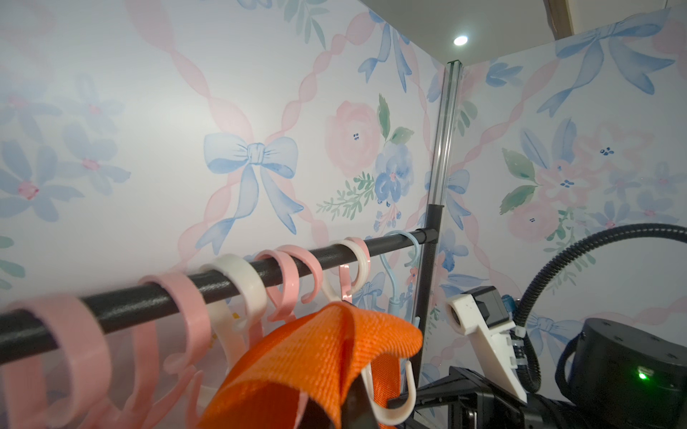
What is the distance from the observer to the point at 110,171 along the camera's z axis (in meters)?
0.255

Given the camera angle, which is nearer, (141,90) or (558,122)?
(141,90)

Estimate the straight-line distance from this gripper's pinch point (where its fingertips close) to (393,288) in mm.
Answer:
562

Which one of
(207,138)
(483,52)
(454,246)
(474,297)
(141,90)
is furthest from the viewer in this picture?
(454,246)

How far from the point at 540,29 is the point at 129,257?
777mm

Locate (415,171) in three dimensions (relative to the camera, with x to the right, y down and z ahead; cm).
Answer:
(20.2, -11.6, 63.5)

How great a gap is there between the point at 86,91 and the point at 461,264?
0.770m

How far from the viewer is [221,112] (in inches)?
12.53

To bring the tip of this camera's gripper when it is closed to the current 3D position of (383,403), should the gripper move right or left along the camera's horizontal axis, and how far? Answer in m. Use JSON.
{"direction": "right", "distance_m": 0.040}

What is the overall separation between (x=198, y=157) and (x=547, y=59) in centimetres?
69.7

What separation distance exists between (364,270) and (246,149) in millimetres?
250

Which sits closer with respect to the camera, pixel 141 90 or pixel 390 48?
pixel 141 90

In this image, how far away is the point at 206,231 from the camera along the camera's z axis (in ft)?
1.074

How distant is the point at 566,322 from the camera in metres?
0.512

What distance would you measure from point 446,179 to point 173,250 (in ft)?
2.144

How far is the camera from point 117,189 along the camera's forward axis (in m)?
0.261

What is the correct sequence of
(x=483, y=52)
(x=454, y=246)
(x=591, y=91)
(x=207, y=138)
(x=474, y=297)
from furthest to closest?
(x=454, y=246), (x=483, y=52), (x=591, y=91), (x=207, y=138), (x=474, y=297)

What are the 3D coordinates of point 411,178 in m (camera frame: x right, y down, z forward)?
(0.192, -0.098, 0.632)

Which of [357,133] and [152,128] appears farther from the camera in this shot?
[357,133]

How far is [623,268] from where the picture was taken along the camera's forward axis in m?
0.447

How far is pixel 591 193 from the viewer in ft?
1.549

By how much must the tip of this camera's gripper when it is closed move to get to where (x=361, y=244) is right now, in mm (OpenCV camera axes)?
(19, -29, 110)

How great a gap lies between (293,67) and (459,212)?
53.9 centimetres

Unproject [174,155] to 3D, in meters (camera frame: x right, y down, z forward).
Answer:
(-0.199, -0.071, 0.291)

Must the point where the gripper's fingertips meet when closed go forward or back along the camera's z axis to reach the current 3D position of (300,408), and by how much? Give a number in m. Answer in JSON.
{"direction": "back", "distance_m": 0.022}

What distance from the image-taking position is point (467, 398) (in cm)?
20.7

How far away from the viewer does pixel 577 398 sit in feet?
0.663
